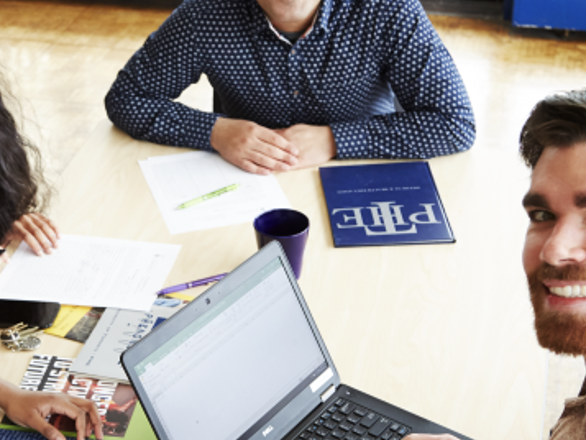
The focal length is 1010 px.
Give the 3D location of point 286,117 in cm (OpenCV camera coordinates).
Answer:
(-2, -24, 244)

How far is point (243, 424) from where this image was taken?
1358 millimetres

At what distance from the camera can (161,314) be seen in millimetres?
1688

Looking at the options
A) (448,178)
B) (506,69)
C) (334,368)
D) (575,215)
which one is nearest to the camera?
(575,215)

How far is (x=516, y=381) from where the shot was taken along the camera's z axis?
62.5 inches

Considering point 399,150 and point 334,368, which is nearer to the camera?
point 334,368

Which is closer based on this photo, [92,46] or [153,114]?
[153,114]

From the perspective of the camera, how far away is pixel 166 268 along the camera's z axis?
1.80m

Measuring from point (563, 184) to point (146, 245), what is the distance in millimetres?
855

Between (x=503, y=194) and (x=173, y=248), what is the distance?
2.21ft

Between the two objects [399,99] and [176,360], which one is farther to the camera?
[399,99]

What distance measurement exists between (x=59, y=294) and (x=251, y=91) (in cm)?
87

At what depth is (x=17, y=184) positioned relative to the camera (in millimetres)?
2152

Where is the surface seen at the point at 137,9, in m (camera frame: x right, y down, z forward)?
(-0.76, -1.04, 4.92)

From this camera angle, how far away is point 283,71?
2.36 meters

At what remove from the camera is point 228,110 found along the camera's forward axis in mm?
2543

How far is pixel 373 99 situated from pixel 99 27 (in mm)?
2607

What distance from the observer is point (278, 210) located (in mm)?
1740

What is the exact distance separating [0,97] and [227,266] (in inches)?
28.3

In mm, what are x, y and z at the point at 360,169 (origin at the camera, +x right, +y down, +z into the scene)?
(136, -103, 2138)

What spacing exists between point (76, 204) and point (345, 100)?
2.36 ft

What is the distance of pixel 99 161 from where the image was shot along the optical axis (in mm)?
2171

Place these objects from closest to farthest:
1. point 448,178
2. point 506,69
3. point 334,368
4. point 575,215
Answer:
point 575,215
point 334,368
point 448,178
point 506,69
